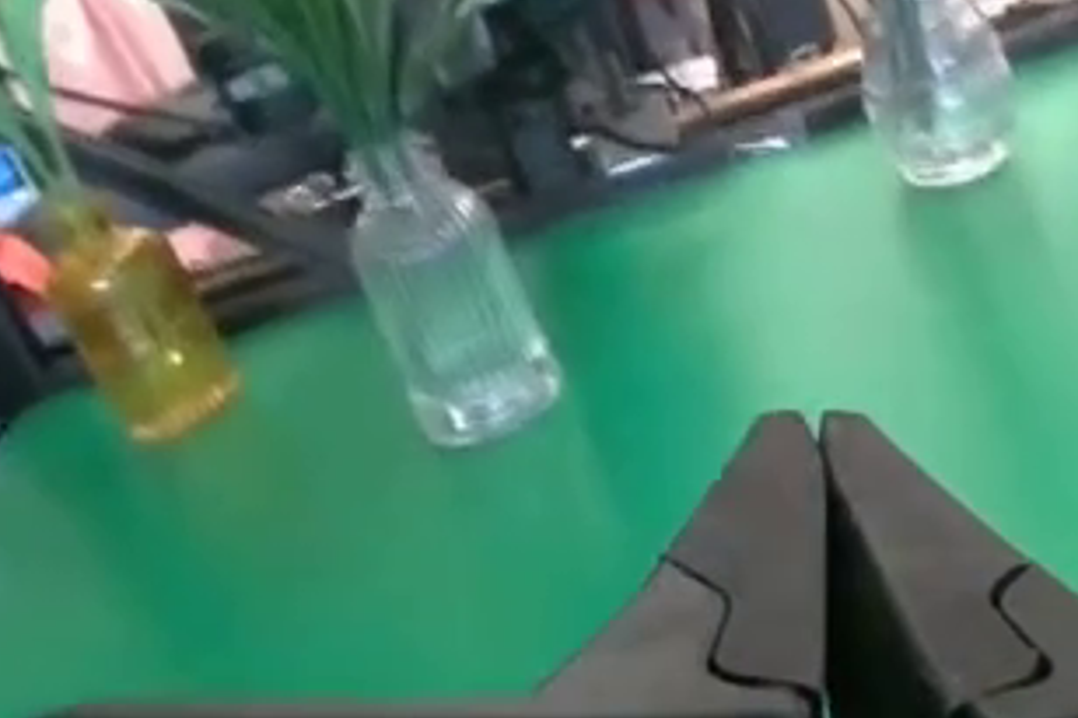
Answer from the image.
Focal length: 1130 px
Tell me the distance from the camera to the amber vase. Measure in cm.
57.5 centimeters
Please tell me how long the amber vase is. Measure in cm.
12.9 centimeters
